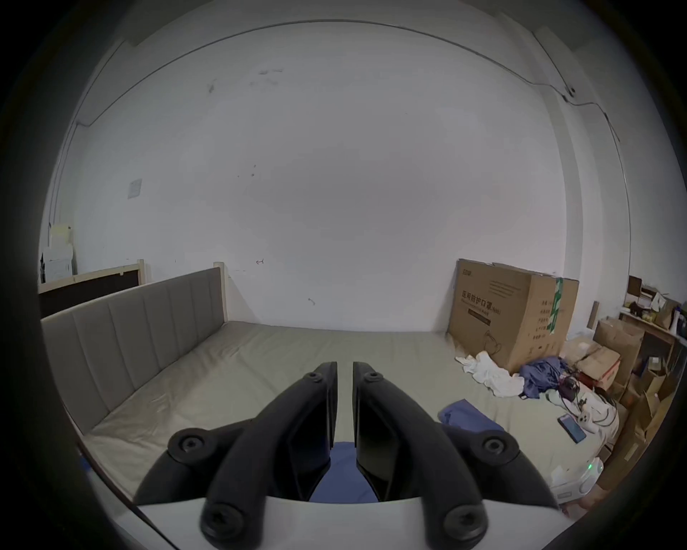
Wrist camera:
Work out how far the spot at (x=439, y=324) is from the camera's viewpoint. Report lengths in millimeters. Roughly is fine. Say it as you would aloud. One thousand two hundred sixty millimetres
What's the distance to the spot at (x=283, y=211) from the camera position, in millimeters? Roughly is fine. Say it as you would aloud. One thousand one hundred twenty-four millimetres
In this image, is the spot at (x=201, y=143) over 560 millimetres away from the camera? Yes
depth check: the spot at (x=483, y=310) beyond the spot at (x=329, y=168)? No
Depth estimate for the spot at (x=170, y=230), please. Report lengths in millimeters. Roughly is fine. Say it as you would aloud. One thousand one hundred eight millimetres
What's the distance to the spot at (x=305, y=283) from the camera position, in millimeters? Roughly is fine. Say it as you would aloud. One thousand one hundred ninety-four millimetres
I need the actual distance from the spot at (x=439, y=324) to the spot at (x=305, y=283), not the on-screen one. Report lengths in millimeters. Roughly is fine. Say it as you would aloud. Nine hundred twenty-five millimetres
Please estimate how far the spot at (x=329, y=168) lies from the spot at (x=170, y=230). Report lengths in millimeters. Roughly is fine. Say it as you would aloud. One thousand two hundred twenty-three millimetres
